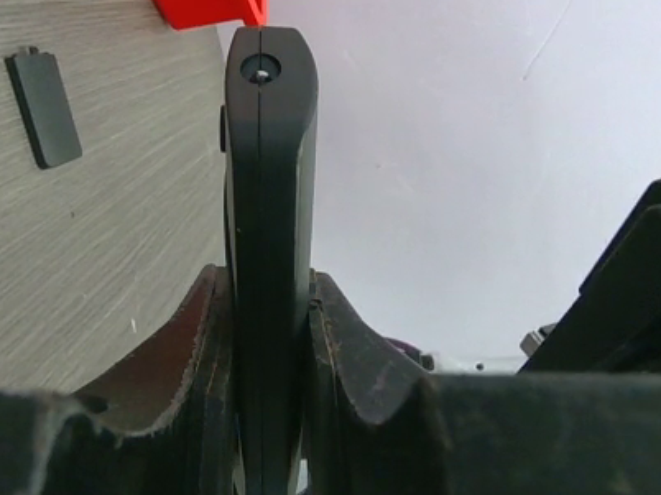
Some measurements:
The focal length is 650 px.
**Question:** Find the distance between the spot at pixel <413, 268> and the spot at pixel <115, 102>. Answer in cm. A rough figure will do. Number only.
**Answer:** 48

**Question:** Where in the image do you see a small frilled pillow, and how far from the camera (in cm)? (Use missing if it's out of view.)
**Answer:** missing

**Question:** From where this photo was taken, how far away is the black remote control in cm? A rough figure will do. Number only. (Use missing if it's out of view.)
**Answer:** 9

